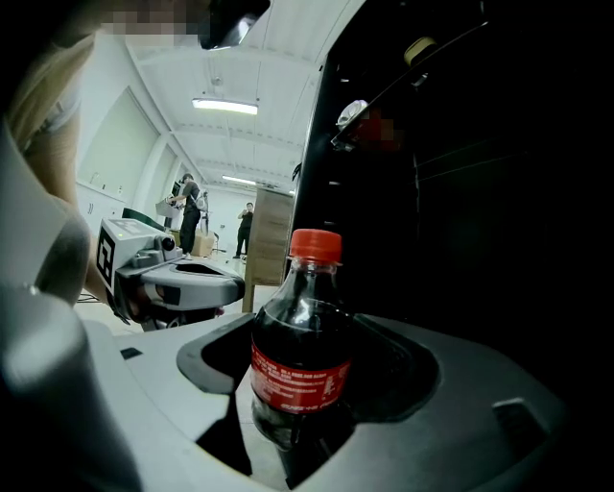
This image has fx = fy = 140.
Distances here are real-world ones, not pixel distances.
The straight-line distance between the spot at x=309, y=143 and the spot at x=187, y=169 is 6.02 m.
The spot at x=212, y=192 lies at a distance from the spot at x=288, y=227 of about 6.20 m.
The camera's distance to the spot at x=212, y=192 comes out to 5.33 m.
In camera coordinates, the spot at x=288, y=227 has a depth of 0.88 m.
